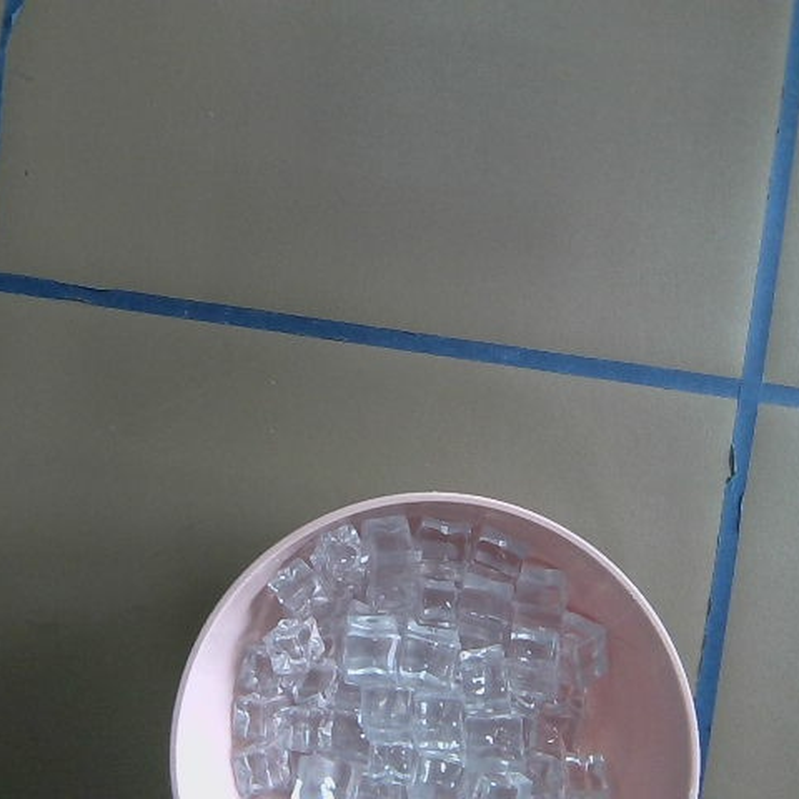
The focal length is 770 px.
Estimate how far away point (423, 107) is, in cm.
39.4
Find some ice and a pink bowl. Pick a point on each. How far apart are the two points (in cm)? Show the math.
Ice: at (430, 648), depth ≈ 33.7 cm
Pink bowl: at (641, 711), depth ≈ 32.2 cm
Offset across the image ≈ 9.0 cm
Depth offset = 33.7 − 32.2 = 1.5 cm
Distance = √(offset across the image² + depth offset²) = √(9.0² + 1.5²) = 9.1 cm
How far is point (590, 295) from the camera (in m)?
0.39
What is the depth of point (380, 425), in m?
0.39
